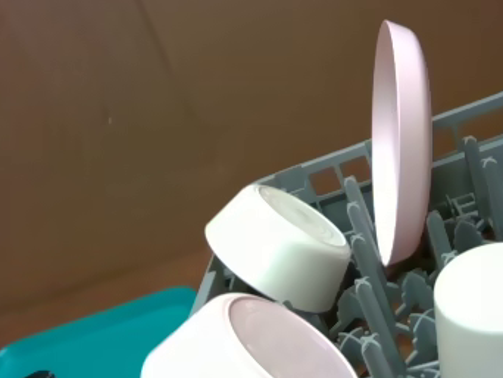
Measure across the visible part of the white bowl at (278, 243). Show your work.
Actual span ≈ 10.0 cm
Edges: (224, 209), (338, 285)
Apparent span = √((338 - 224)² + (285 - 209)²) = 137 px
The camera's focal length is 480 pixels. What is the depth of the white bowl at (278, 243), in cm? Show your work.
Depth = focal length · actual span / apparent span = 480 · 10.0 / 137 = 35.0 cm
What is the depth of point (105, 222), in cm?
65.6
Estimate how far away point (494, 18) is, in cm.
52.2
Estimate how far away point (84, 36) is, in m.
0.55
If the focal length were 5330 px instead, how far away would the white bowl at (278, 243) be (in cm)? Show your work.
Depth = focal length · actual span / apparent span = 5330 · 10.0 / 137 = 389.1 cm
